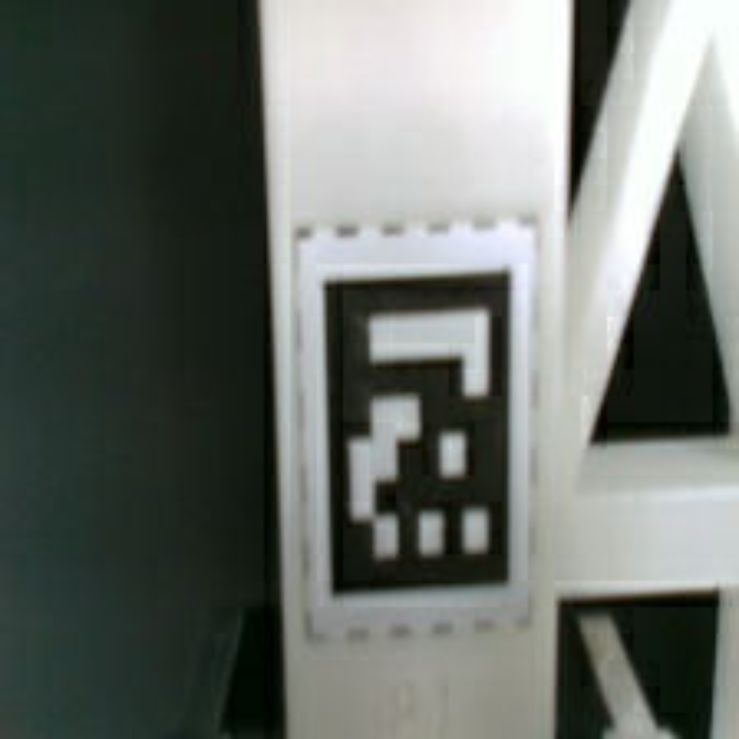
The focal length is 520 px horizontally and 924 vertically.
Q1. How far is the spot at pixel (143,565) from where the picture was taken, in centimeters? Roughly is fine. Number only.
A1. 11

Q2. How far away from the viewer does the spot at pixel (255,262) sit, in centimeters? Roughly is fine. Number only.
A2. 10

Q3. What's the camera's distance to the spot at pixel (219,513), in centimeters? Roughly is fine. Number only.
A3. 11

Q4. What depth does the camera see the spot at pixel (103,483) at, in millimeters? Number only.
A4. 104

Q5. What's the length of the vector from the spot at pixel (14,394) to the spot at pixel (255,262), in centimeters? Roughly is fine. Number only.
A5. 5

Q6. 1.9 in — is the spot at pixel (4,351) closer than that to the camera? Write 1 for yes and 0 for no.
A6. 0

